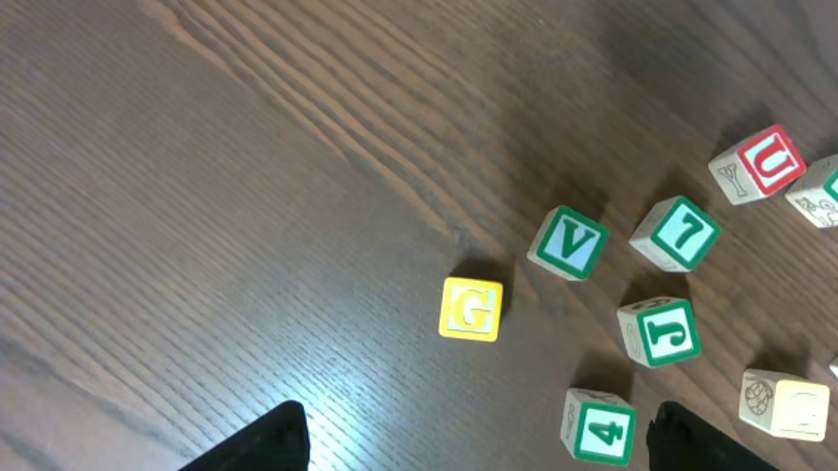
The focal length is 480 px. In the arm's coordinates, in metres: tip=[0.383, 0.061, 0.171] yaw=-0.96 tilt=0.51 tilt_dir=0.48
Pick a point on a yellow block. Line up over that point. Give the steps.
Yellow block: at (469, 312)
Spot straight below the gripper: (451, 341)
Gap right in the image ≈ 0.008 m
Gap up in the image ≈ 0.015 m
Image right, in the arm's axes = (cos(yaw), sin(yaw)) = (cos(-0.96), sin(-0.96)) = (0.574, -0.819)
Image up, in the arm's axes = (-sin(yaw), cos(yaw)) = (0.819, 0.574)
Move = gap right × image right + gap up × image up = 0.008 × (0.574, -0.819) + 0.015 × (0.819, 0.574) = (0.017, 0.002) m
New position = tip + move = (0.383, 0.061) + (0.017, 0.002) = (0.400, 0.063) m
Length of the move = √(0.017² + 0.002²) = 0.017 m
Lined up already (within 0.02 m)? 0.017 < 0.02, so yes
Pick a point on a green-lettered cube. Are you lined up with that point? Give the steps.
Green-lettered cube: at (598, 423)
Spot straight below the gripper: (451, 341)
Gap right in the image ≈ 0.076 m
Gap up in the image ≈ -0.042 m
Image right, in the arm's axes = (cos(yaw), sin(yaw)) = (cos(-0.96), sin(-0.96)) = (0.574, -0.819)
Image up, in the arm's axes = (-sin(yaw), cos(yaw)) = (0.819, 0.574)
Move = gap right × image right + gap up × image up = 0.076 × (0.574, -0.819) + (-0.042) × (0.819, 0.574) = (0.009, -0.086) m
New position = tip + move = (0.383, 0.061) + (0.009, -0.086) = (0.392, -0.025) m
Length of the move = √(0.009² + (-0.086)²) = 0.086 m
Lined up (within 0.02 m)? 0.086 ≥ 0.02, so no
